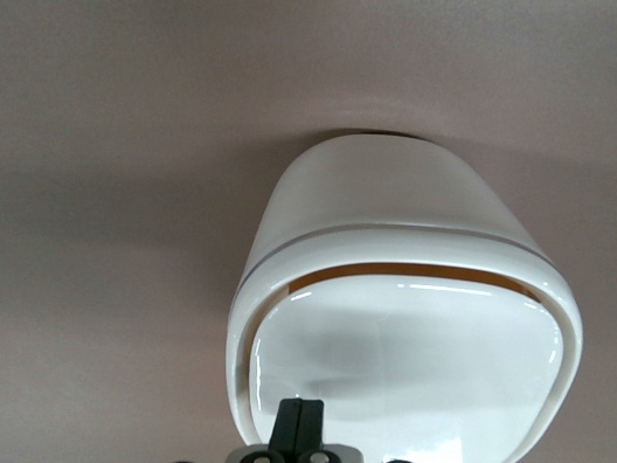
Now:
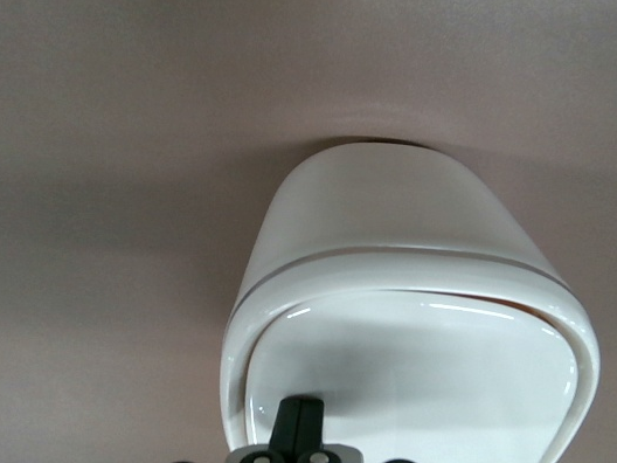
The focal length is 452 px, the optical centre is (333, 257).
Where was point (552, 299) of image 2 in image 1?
[536, 274]
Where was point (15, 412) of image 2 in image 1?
[21, 400]
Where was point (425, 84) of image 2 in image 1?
[421, 79]
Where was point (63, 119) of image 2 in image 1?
[73, 112]
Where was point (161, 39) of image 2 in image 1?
[168, 34]
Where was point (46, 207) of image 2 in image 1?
[55, 197]
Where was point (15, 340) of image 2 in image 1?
[23, 329]
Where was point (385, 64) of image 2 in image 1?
[382, 59]
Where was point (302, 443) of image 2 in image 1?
on the gripper
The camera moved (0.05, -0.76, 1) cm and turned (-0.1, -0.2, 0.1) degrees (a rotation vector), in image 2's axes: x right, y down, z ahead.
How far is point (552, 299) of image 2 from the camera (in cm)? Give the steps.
In image 1: (536, 274)
Lens distortion: small
With the camera's turn undone = (536, 274) rotated by (0.1, 0.2, -0.1) degrees = (538, 273)
Disparity in y = 273 − 299 = -26 px
Pixels from centre = 273 − 257 = 16 px
Depth = (focal length × move down − pixels from centre × move ahead) ÷ disparity = (452 × (-0.76) − 16 × 1) ÷ (-26) = (-343.52 − 16) ÷ (-26) = -359.52 ÷ (-26) = 13.8 cm
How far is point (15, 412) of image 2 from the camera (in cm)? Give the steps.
In image 1: (21, 400)
Lens distortion: small
With the camera's turn undone = (21, 400) rotated by (0.1, 0.2, -0.1) degrees = (24, 399)
Disparity in y = 399 − 412 = -13 px
Pixels from centre = 399 − 257 = 142 px
Depth = (focal length × move down − pixels from centre × move ahead) ÷ disparity = (452 × (-0.76) − 142 × 1) ÷ (-13) = (-343.52 − 142) ÷ (-13) = -485.52 ÷ (-13) = 37.3 cm
